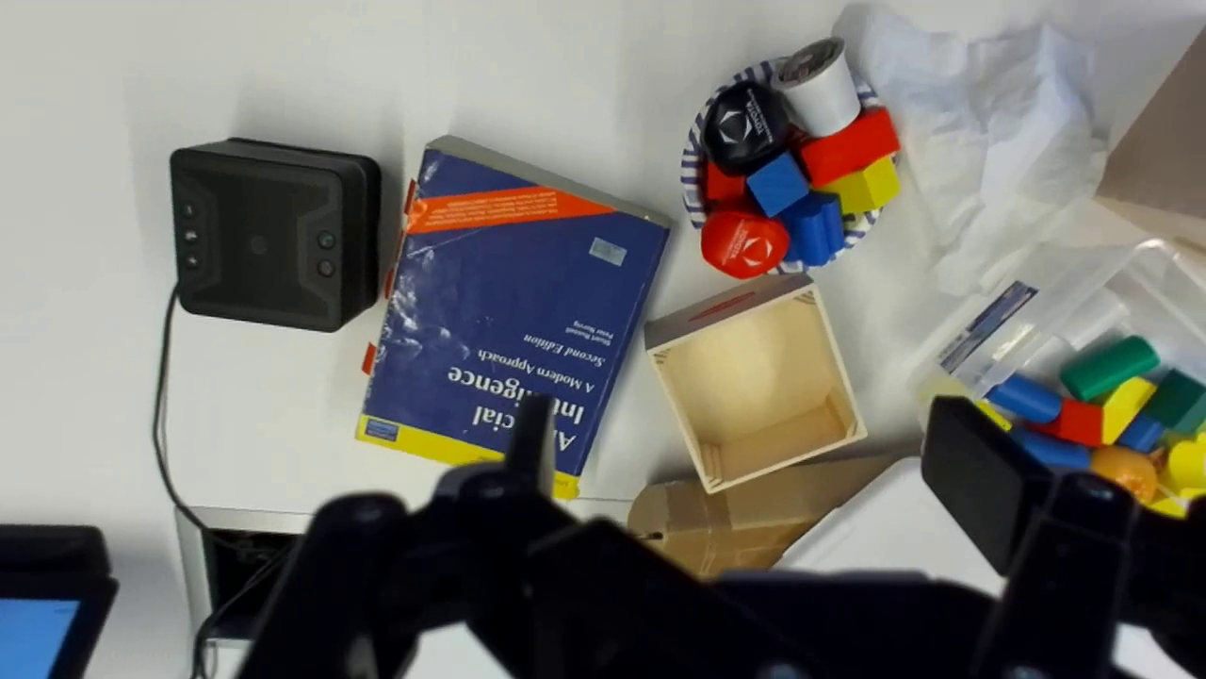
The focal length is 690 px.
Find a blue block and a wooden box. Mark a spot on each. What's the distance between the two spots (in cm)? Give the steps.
Blue block: pixel (776, 185), depth ≈ 44.9 cm
Wooden box: pixel (742, 350), depth ≈ 57.5 cm
Difference across the image ≈ 10.9 cm
Depth difference = 57.5 − 44.9 = 12.6 cm
Total distance = √(difference across the image² + depth difference²) = √(10.9² + 12.6²) = 16.7 cm
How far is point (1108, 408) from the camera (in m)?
0.567
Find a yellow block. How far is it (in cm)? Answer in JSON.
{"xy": [869, 187], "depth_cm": 46.9}
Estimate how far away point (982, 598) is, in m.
0.091
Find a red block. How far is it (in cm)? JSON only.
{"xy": [835, 154], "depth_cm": 46.7}
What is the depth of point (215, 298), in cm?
47.6
